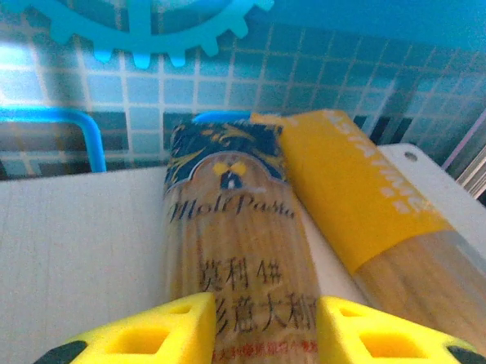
For alignment with the yellow pack at (359,196), is a left correction of the hand required? Reply YES or NO. NO
Along the approach axis only, how far from the fingertips to the yellow pack at (359,196)? Roughly is fine. Tell me briefly. 0.10 meters from the fingertips.
Measure how far the blue-ended pack at (237,245) is from the gripper's fingertips. Roughly is fine. Tell me briefly. roughly 0.05 meters
